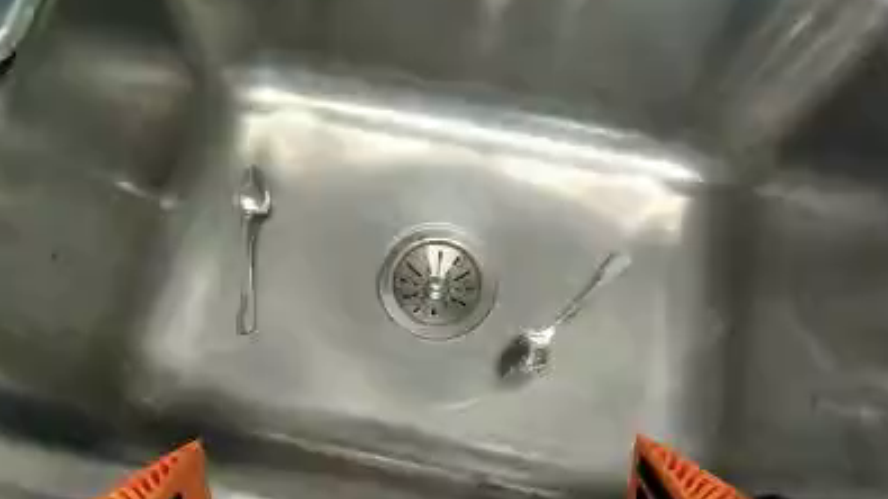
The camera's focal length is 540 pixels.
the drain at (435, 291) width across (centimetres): 10.0
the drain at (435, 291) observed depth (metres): 0.511
